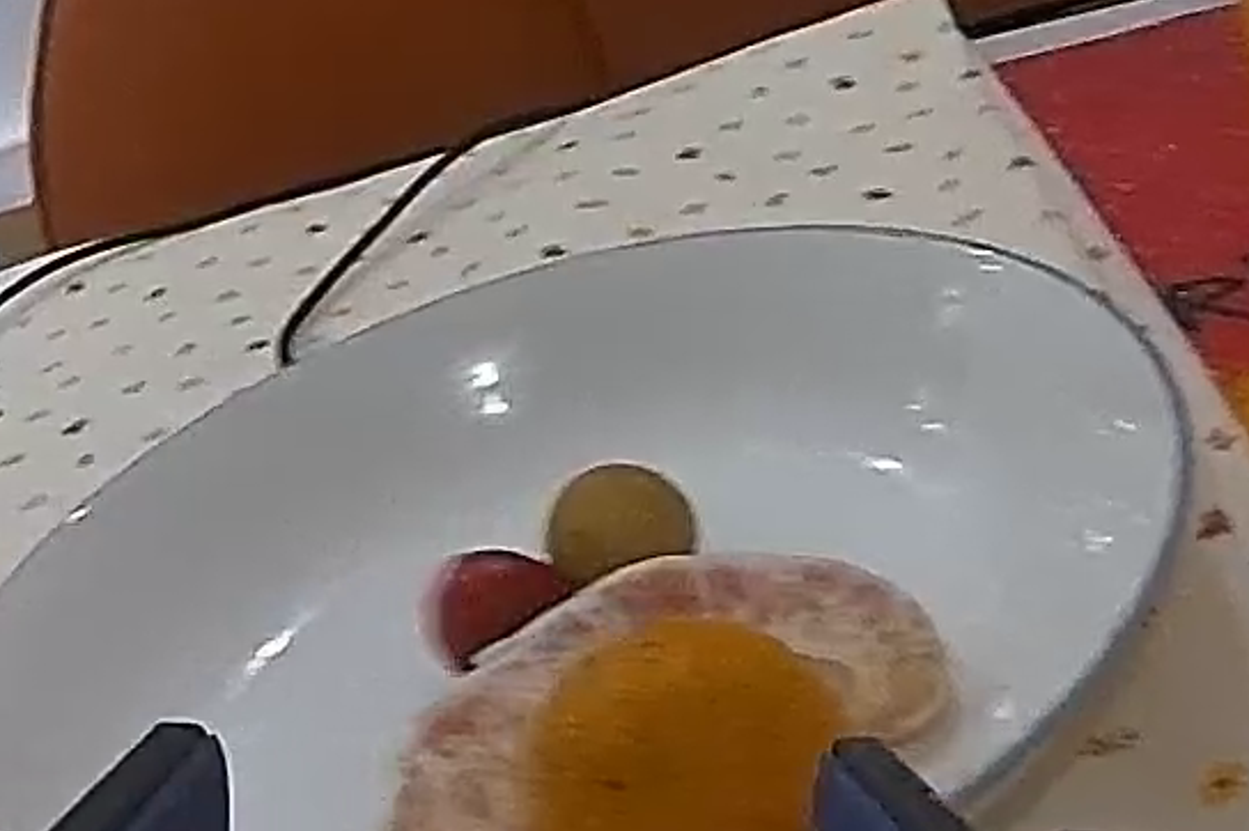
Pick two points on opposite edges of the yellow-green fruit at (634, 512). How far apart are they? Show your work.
Real span ≈ 2.5 cm
Edge pixels: (544, 543), (685, 495)
Span in pixels = sqrt((685 - 544)^2 + (543 - 495)^2) = 149 px
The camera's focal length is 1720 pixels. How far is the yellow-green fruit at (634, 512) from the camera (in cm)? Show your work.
Depth = focal length * real span / span in pixels = 1720 * 2.5 / 149 = 28.9 cm
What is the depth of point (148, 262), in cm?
57.8
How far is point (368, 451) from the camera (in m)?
0.34
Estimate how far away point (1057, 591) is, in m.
0.24
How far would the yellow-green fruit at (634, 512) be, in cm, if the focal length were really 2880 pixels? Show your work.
Depth = focal length * real span / span in pixels = 2880 * 2.5 / 149 = 48.3 cm
